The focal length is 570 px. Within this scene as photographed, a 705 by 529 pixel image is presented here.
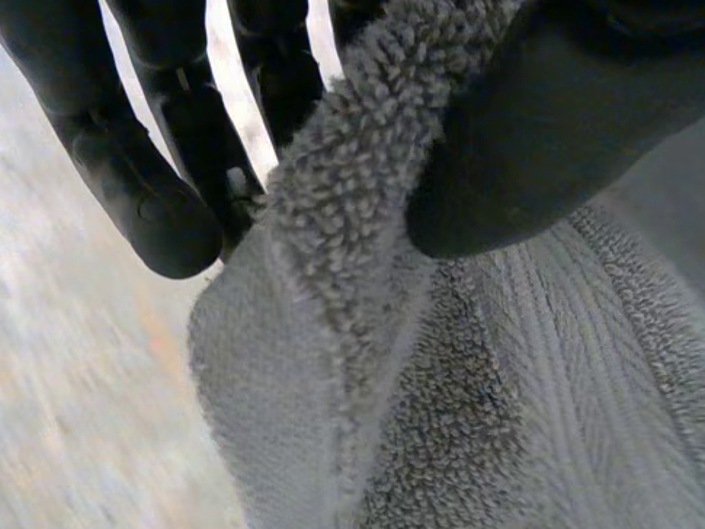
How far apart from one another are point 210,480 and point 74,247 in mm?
265

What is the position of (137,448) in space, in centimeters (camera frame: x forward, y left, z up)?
(50.3, 19.3, -16.5)

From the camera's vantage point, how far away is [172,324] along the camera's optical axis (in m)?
0.54

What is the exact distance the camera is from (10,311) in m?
0.54

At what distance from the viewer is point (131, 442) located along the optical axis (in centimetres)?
50.5

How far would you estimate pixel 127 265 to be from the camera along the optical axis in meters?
0.56

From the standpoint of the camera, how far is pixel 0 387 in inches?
20.37

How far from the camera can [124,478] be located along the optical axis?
1.620 ft

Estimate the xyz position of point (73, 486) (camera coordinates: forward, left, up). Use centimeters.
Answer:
(48.9, 24.6, -19.5)

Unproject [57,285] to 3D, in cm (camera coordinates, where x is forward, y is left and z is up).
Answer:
(54.9, 28.8, -2.1)

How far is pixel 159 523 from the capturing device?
0.48 m

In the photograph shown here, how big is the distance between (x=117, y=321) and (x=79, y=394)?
7.4 centimetres

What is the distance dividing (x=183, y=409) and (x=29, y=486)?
0.15m

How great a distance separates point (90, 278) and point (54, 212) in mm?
82

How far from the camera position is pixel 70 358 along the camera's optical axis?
1.727ft

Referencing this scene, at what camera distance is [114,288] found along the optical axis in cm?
55.0
